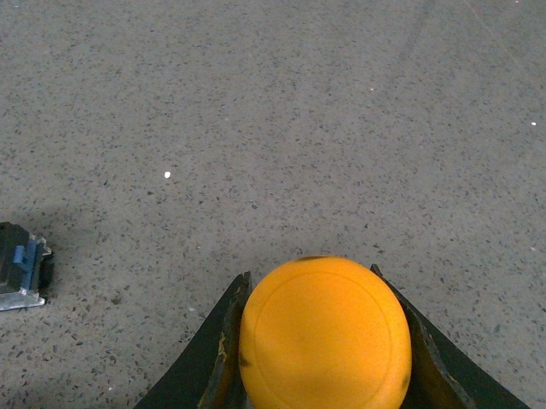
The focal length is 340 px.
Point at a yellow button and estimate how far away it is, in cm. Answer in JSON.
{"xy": [324, 336], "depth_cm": 7.1}
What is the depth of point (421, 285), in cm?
19.0
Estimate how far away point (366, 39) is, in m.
0.318
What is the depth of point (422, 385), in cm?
6.7
